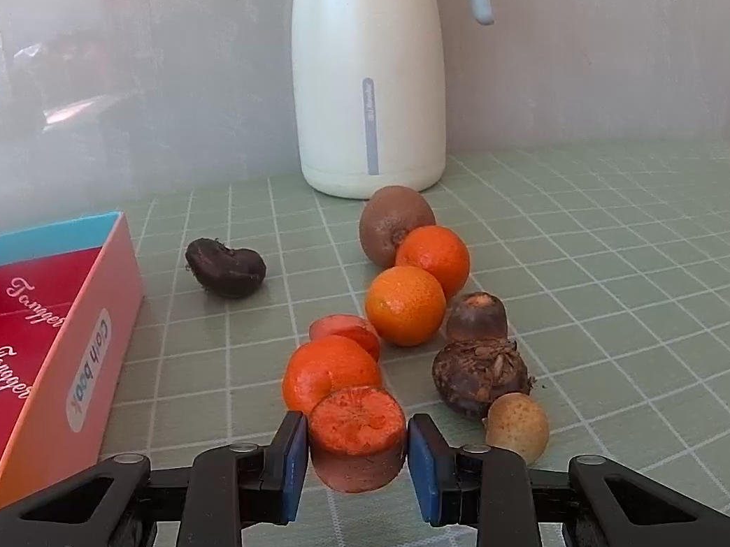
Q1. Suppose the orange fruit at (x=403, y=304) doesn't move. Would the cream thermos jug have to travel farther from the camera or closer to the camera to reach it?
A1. closer

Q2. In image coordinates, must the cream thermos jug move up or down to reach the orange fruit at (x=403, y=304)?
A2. down

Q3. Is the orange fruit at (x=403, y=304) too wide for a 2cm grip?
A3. yes

